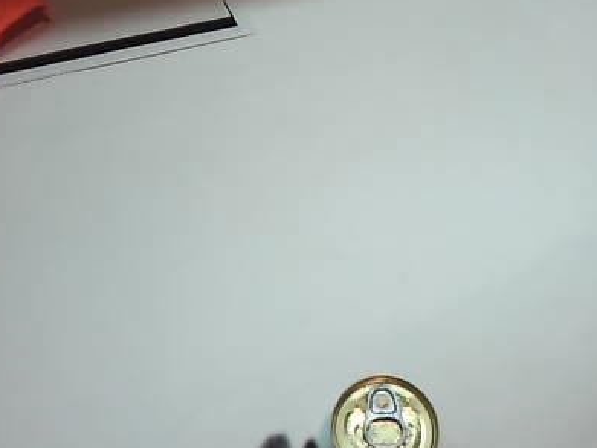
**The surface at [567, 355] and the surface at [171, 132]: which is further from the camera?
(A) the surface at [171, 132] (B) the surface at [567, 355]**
A

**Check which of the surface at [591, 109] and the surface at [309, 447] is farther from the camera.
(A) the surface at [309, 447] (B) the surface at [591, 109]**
B

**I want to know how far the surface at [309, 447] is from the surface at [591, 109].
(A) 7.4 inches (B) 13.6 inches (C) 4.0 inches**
B

